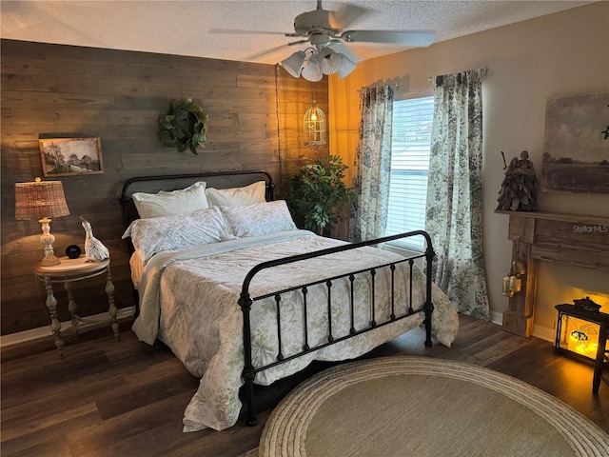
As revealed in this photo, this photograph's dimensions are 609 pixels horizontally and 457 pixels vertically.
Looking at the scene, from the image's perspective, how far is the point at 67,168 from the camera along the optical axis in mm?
3676

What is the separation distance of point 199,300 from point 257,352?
1.96 ft

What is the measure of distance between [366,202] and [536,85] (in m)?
1.99

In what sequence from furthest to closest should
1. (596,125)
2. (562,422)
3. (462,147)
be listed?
(462,147) → (596,125) → (562,422)

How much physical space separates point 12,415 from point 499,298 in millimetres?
3642

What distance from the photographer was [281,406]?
2.66 m

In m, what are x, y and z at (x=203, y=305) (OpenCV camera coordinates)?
(-0.65, 0.49, 2.83)

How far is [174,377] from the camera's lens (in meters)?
3.05

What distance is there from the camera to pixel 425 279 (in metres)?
3.36

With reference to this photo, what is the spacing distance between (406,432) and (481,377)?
808 mm

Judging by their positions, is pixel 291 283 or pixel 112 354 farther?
pixel 112 354

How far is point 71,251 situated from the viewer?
3.57m

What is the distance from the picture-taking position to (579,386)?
2805 millimetres

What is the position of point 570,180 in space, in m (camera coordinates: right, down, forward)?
(1.90, -0.34, 3.16)

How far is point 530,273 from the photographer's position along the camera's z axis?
344cm

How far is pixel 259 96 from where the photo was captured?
15.5 feet

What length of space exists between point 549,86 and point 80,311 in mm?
4239

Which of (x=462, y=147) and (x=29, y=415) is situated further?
(x=462, y=147)

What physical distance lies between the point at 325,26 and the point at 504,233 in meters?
2.30

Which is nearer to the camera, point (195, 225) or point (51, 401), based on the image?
point (51, 401)

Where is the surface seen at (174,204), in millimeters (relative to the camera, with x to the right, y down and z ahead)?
(-1172, -219, 3990)

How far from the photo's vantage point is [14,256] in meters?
3.59

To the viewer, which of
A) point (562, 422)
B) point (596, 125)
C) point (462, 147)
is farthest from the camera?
point (462, 147)
